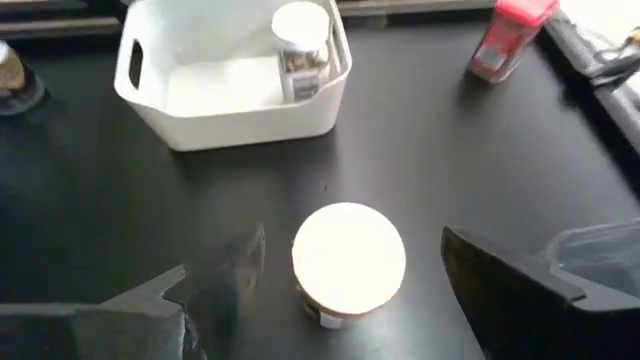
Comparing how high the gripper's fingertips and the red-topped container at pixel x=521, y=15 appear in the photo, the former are lower.
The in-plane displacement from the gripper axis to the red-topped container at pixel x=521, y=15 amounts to 19.7 centimeters right and 10.3 centimeters up.
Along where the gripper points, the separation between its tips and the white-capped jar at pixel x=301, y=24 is 20.8 centimeters.
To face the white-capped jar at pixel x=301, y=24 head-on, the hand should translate 2.9 centimeters left and 8.6 centimeters up.
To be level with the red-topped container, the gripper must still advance 28.1 centimeters.
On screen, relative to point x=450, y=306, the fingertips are higher.
